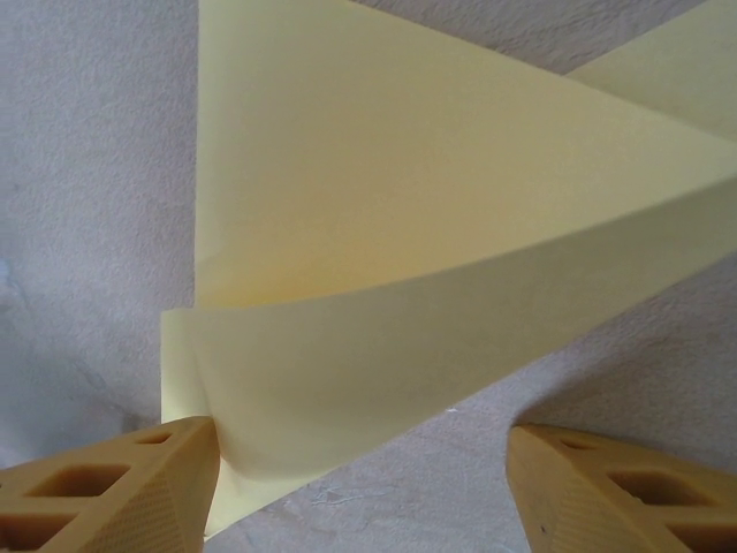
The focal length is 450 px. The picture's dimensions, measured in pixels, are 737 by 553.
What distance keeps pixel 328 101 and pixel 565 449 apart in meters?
0.069

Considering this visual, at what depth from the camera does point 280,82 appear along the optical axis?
0.073m

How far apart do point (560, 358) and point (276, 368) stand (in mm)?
58

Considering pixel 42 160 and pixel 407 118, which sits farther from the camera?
pixel 42 160

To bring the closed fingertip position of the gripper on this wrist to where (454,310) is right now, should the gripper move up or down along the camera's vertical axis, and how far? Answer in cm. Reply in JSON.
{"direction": "up", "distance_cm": 2.7}

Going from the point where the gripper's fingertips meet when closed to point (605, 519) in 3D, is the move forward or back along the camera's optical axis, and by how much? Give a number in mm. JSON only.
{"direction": "back", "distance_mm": 32}

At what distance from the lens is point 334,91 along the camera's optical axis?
70 mm

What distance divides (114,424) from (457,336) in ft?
0.433

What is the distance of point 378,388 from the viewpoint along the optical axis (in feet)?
0.309

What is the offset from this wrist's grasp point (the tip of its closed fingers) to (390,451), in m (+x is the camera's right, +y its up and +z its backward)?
(0.005, -0.008, -0.012)

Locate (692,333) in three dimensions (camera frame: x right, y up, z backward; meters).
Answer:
(0.049, -0.009, -0.067)

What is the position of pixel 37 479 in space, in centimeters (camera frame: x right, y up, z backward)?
(-4.9, -3.0, -6.6)

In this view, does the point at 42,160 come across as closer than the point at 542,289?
No

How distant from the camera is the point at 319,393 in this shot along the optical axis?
9.9 centimetres

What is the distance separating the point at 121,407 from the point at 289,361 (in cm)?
8.3

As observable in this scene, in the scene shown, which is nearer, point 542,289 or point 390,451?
point 542,289

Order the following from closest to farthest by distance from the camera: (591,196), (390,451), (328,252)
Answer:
1. (591,196)
2. (328,252)
3. (390,451)

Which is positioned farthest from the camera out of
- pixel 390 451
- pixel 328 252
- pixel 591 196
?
pixel 390 451

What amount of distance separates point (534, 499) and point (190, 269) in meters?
0.086

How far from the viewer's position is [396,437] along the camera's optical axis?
102 mm

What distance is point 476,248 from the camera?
0.239ft

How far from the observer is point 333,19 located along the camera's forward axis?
6.5 centimetres

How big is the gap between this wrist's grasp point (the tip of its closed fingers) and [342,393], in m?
0.011

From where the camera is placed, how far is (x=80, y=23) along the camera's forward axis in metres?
0.082

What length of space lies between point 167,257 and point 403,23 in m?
0.072

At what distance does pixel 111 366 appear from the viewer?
0.450ft

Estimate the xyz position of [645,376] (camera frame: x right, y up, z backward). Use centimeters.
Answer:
(4.6, -1.7, -7.3)
